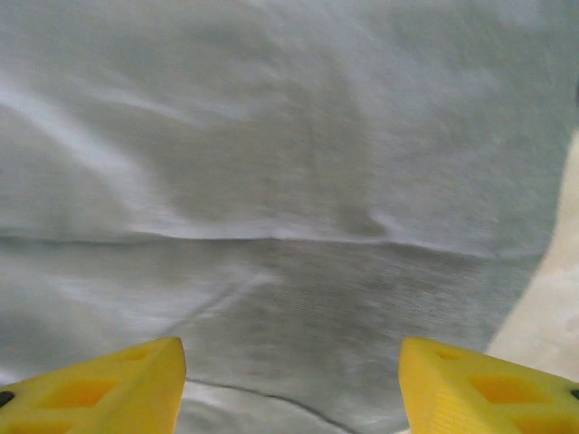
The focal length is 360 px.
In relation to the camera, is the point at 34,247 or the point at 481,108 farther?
the point at 34,247

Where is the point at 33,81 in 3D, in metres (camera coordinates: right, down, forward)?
(-0.102, -0.055, 0.140)

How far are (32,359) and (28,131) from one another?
0.11 metres

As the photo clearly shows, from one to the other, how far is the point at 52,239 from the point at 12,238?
0.02 m

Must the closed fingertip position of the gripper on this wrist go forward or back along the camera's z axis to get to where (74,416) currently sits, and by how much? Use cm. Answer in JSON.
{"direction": "back", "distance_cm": 3.6}

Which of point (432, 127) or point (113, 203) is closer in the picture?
point (432, 127)

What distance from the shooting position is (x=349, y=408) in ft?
0.52

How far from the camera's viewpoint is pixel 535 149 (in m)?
0.12

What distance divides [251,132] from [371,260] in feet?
0.22

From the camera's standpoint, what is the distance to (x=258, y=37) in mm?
126

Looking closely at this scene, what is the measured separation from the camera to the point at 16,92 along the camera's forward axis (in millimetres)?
142

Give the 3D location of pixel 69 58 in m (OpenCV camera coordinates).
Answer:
(-0.085, -0.063, 0.136)

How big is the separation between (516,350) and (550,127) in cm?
8.7

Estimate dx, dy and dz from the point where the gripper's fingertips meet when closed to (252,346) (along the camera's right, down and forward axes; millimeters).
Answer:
(-17, 20, 63)

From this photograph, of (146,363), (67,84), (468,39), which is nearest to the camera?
(146,363)

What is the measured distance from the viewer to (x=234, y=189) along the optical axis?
140 millimetres

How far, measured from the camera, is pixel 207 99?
0.13m

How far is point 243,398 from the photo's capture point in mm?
163

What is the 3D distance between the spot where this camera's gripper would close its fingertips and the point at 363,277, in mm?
58

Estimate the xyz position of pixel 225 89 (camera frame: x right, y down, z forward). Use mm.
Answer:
(-24, -49, 132)

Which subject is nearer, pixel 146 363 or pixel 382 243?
pixel 146 363

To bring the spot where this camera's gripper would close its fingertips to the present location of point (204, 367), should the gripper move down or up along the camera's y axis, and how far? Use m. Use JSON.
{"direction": "down", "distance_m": 0.032}

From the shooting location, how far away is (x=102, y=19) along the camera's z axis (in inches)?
5.17

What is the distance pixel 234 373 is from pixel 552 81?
0.17 m

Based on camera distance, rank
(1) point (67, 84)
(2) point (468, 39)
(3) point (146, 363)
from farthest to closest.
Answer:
1. (1) point (67, 84)
2. (2) point (468, 39)
3. (3) point (146, 363)

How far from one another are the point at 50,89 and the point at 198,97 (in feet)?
0.20

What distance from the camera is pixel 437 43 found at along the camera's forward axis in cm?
12.0
